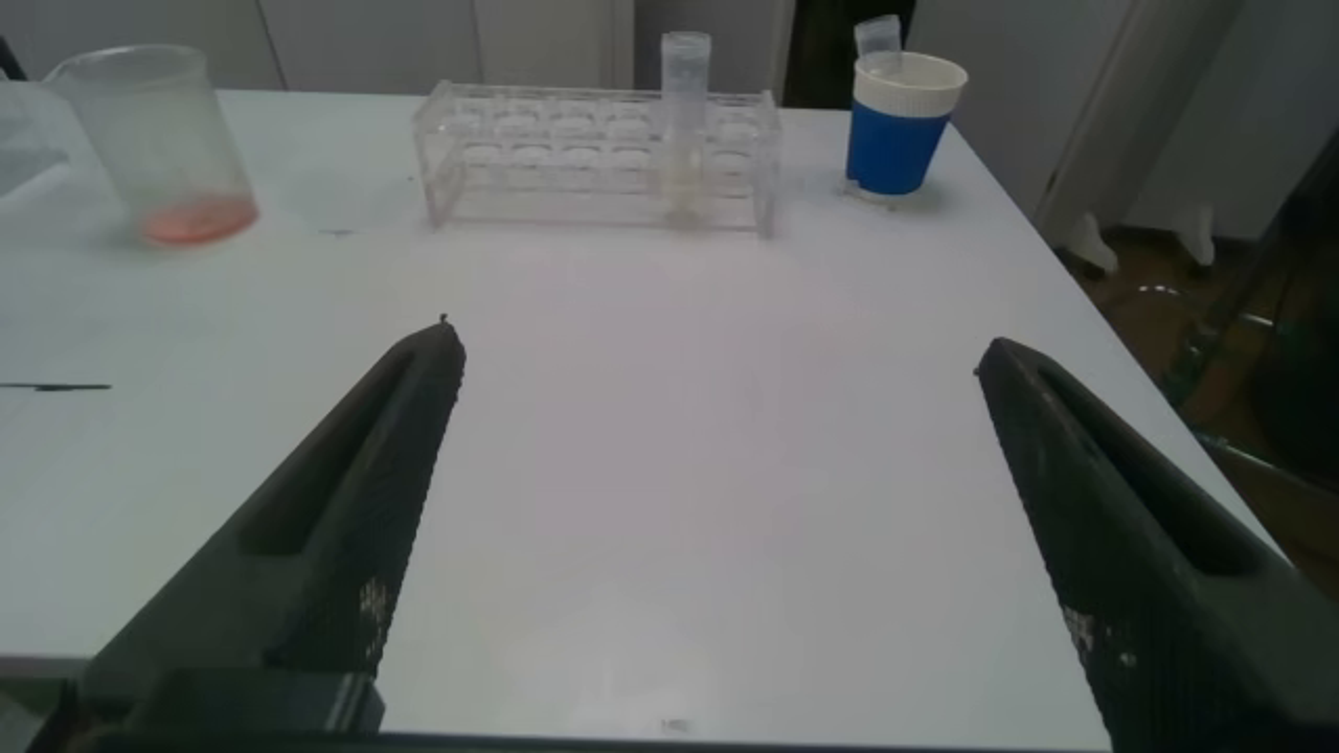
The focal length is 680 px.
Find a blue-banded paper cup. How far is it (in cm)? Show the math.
Position in the image: (904, 103)
Endpoints: (899, 194), (914, 52)
Apparent span = √((914 − 899)² + (194 − 52)²) = 143 px
Actual span ≈ 10.4 cm
Depth = focal length × actual span ÷ apparent span = 680 × 10.4 ÷ 143 = 49.5 cm
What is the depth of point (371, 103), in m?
0.637
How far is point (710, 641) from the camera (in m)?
0.257
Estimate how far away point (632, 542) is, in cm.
28.8
